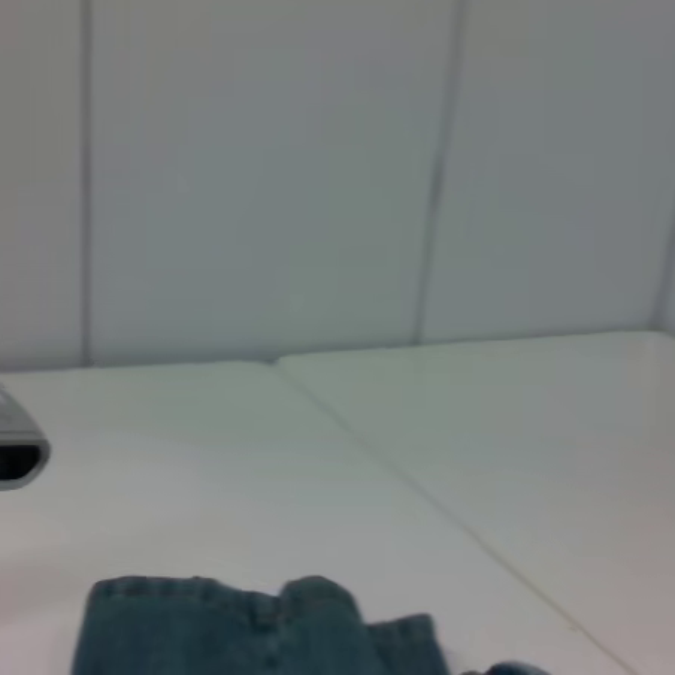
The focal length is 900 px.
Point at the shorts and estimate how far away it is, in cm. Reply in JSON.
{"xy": [253, 630], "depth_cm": 50.8}
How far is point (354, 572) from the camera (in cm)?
60.0
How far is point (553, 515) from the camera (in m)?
0.706
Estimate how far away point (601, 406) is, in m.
0.942
